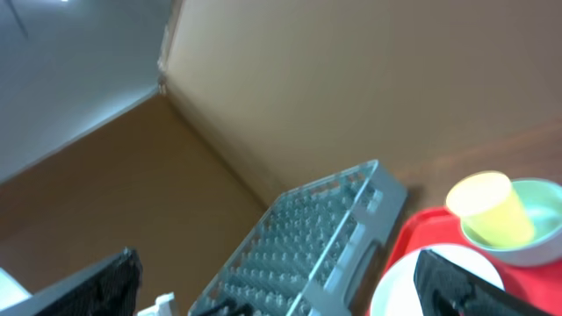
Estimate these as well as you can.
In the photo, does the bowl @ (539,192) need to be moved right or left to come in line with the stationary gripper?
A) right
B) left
B
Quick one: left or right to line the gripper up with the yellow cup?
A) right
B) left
A
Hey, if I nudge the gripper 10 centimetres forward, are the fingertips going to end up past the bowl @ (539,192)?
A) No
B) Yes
A
